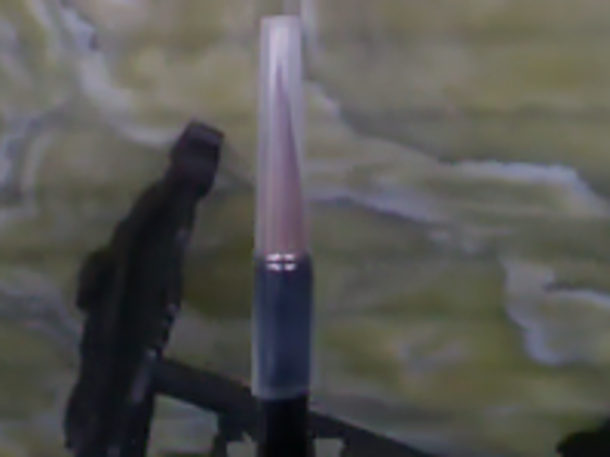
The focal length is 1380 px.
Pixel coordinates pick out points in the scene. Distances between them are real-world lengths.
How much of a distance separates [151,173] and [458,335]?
0.159 m

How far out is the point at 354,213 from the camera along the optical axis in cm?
54.6

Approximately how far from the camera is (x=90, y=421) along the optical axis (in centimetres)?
49.0

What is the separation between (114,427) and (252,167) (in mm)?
114

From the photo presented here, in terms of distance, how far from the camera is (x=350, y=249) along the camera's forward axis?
563mm

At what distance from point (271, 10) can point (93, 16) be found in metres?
0.062

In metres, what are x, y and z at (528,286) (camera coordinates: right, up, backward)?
(0.092, -0.024, -0.576)

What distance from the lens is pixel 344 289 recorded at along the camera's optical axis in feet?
1.921

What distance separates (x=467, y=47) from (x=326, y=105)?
0.057 metres

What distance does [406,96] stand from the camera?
495 mm

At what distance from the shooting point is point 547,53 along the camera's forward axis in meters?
0.475

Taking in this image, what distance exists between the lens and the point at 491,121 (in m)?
0.502

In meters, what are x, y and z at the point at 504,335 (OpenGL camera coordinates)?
(0.086, -0.046, -0.604)

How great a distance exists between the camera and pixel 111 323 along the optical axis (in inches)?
20.07

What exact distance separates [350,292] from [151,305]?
12.9 cm

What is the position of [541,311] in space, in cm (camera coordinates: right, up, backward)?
(9.9, -3.4, -58.9)

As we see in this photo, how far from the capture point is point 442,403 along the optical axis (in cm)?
64.7

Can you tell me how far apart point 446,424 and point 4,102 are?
0.270 metres
